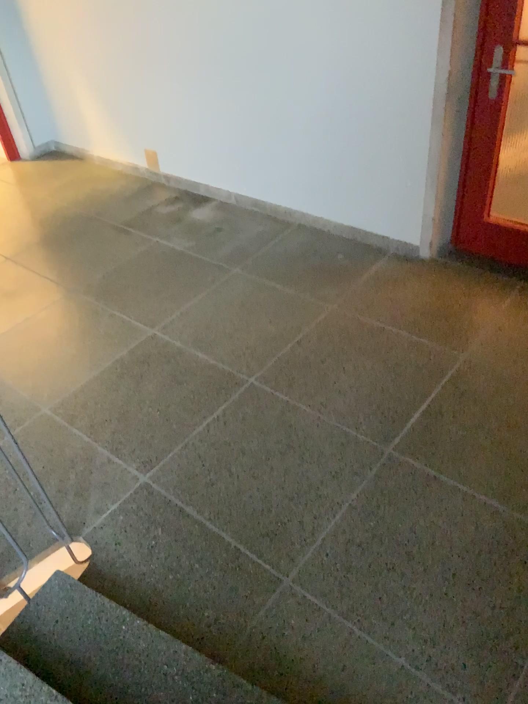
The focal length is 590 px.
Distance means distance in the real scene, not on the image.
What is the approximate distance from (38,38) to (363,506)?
173 inches

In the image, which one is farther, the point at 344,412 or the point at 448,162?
the point at 448,162

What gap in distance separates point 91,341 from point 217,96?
69.4 inches

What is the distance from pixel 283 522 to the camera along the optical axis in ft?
7.05

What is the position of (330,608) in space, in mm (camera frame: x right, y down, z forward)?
(216, 846, 1883)

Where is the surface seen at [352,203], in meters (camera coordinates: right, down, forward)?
(0.53, -0.84, 3.48)

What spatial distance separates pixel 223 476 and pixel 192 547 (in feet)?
1.07

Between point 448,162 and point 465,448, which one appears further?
point 448,162

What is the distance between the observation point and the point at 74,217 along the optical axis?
13.8ft

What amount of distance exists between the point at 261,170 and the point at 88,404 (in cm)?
194

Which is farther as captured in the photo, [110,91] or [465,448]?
[110,91]

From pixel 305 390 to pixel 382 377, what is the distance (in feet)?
1.17

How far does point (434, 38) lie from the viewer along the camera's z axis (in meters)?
2.65

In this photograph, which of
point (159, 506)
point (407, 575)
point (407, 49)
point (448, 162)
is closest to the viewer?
point (407, 575)

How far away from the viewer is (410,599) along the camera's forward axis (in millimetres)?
1881

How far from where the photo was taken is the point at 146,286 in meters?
3.44

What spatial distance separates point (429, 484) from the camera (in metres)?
2.20

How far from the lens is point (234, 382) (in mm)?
2742

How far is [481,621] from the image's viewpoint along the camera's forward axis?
1.81m

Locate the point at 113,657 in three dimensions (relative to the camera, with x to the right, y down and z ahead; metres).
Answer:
(-0.44, 0.91, 1.71)

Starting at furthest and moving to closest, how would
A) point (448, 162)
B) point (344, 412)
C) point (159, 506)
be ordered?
point (448, 162) → point (344, 412) → point (159, 506)

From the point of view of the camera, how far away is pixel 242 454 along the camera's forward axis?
2.42 metres

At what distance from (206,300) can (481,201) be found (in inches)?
61.7
